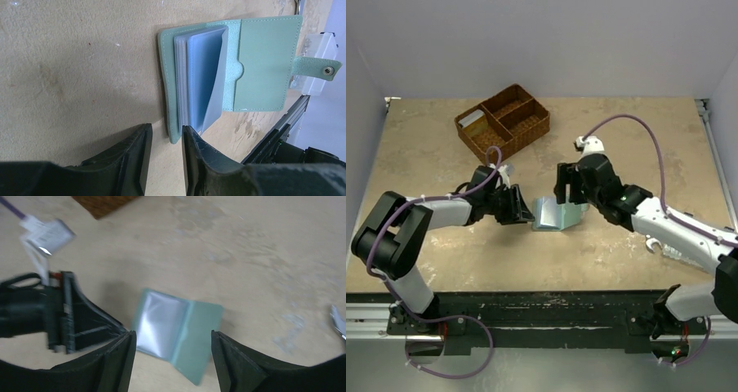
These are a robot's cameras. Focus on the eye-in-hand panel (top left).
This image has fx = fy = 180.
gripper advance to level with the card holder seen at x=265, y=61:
0.072 m
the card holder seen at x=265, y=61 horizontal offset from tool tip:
Right by 0.103 m
